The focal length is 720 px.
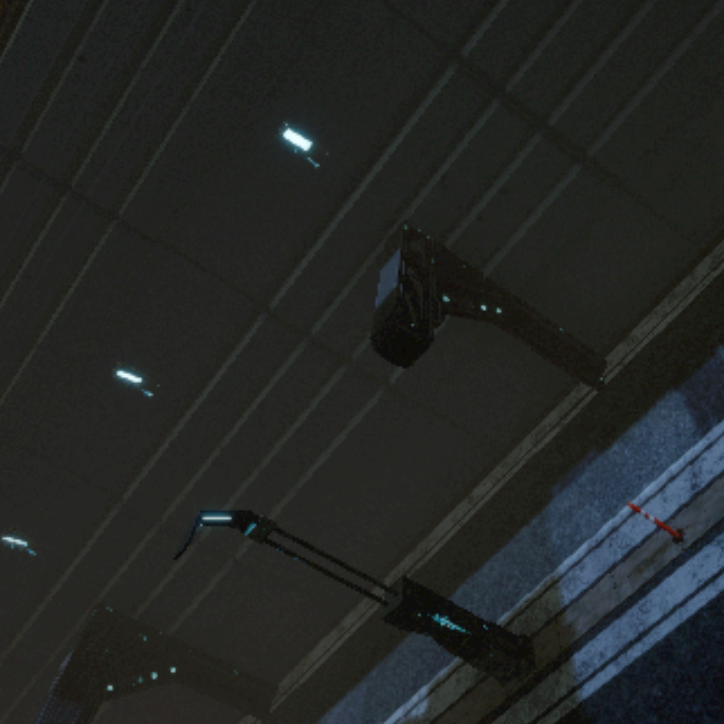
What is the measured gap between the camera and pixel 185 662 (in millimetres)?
19314

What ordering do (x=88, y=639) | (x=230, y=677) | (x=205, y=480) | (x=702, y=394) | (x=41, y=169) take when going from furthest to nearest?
(x=230, y=677), (x=88, y=639), (x=205, y=480), (x=41, y=169), (x=702, y=394)

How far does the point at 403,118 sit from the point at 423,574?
9618 millimetres

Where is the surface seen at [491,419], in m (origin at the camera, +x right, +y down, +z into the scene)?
(2.78, 1.11, 15.30)

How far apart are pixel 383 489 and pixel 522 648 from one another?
555 cm

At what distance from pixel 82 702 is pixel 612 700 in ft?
38.9

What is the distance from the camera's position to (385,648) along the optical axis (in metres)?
16.1

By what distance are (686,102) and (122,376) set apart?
469 inches

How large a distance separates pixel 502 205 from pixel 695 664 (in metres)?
7.45

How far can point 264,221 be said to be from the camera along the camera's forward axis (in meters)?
13.3

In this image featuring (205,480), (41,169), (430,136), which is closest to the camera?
(430,136)

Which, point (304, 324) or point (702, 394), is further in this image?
point (304, 324)

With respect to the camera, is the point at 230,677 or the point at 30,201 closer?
the point at 30,201

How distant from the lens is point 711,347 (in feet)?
37.2

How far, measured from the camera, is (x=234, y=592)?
18.4 meters

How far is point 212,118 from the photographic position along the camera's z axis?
477 inches

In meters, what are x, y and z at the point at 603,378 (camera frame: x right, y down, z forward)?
(4.72, 0.27, 13.72)

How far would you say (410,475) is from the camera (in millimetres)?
16316

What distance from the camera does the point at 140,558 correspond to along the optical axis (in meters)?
18.0

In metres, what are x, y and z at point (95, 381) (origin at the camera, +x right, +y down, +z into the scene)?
(-5.30, 0.23, 15.65)

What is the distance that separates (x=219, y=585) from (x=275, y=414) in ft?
16.8

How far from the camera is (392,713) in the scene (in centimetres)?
1461
